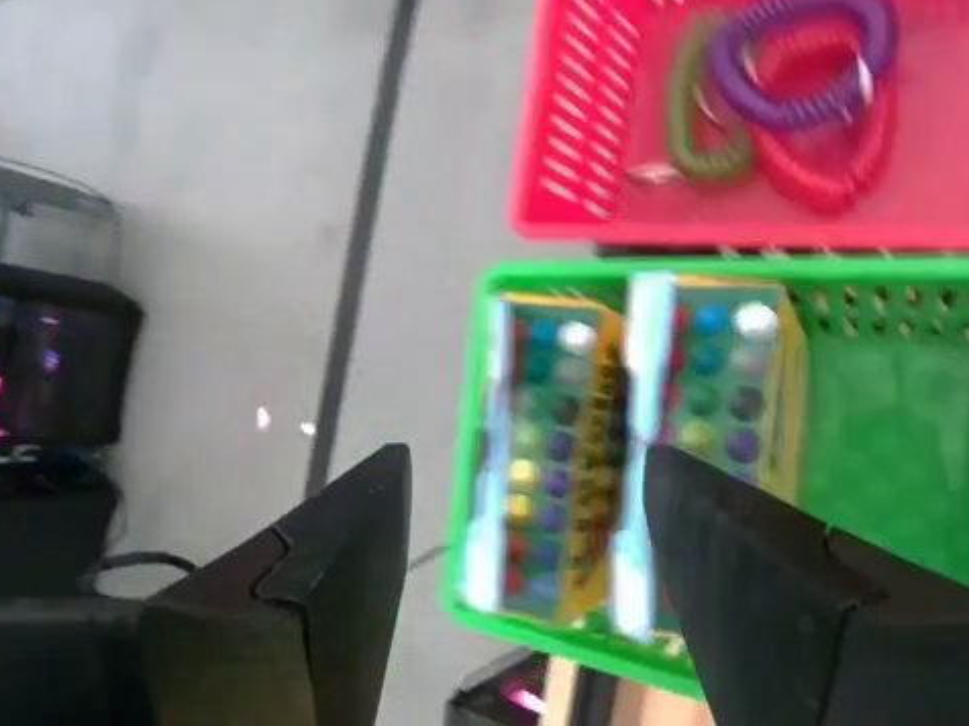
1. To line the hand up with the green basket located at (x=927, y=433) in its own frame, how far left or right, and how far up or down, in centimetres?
right: 12.2, then down: 2.8
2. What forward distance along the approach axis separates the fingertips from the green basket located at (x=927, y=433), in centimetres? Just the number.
7.6
